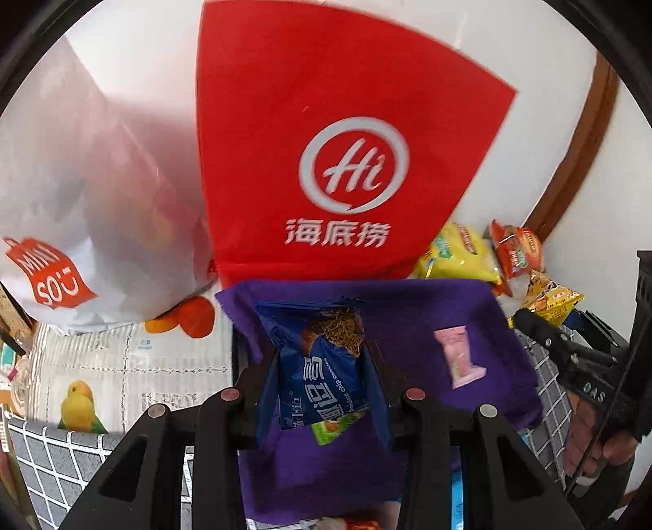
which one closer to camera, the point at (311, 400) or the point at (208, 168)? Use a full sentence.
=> Comparing the point at (311, 400) and the point at (208, 168), the smaller distance from the camera belongs to the point at (311, 400).
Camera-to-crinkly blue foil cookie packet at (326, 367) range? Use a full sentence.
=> In this image, the depth of the crinkly blue foil cookie packet at (326, 367) is roughly 10.2 cm.
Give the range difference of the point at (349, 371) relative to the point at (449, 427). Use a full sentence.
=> The depth gap between the point at (449, 427) and the farther point at (349, 371) is 4.3 cm.
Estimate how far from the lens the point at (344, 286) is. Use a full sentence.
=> Looking through the camera, the point at (344, 286) is about 25.8 cm away.
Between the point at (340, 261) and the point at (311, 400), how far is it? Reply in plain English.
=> Straight-line distance, the point at (311, 400) to the point at (340, 261): 16.8 cm.
